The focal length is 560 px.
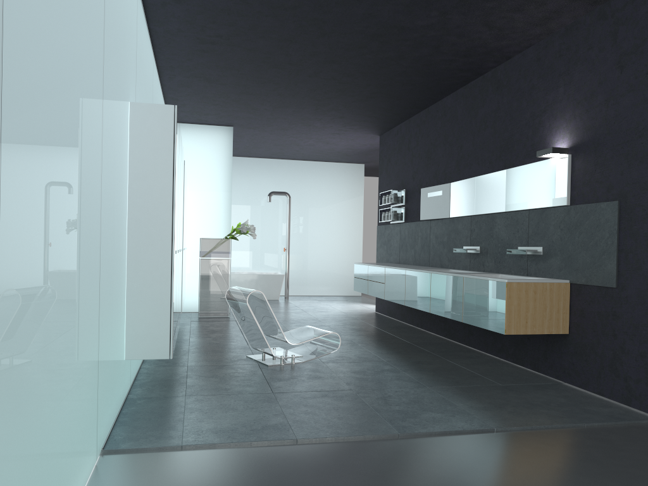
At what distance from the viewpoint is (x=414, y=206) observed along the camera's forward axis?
33.0ft

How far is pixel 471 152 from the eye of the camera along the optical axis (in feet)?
26.3

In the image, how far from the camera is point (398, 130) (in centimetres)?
1091

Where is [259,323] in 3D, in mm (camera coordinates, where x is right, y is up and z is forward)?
(-793, -845, 6924)

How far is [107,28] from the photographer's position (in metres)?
3.59

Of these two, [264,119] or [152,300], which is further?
[264,119]

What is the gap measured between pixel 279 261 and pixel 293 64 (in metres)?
8.54

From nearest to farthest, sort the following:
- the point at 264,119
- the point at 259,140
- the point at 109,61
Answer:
1. the point at 109,61
2. the point at 264,119
3. the point at 259,140

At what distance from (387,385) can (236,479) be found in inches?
101

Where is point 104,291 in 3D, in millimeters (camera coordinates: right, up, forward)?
(-1444, -238, 3696)

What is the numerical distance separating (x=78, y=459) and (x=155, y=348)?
6.43 ft

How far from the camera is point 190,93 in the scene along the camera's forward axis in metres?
9.02

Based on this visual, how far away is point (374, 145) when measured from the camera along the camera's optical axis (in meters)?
13.2

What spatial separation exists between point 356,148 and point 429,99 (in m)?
4.68

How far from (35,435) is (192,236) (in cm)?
930

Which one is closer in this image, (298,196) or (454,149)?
(454,149)

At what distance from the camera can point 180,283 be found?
6814mm

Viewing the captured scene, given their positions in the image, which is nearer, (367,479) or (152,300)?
(367,479)

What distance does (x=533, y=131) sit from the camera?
6.52 meters

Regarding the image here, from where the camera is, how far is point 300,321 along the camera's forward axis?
1034 centimetres

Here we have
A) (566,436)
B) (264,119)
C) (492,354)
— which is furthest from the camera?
(264,119)

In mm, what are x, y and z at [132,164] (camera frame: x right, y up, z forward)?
(-1641, 780, 4809)

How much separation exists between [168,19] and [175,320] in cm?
324
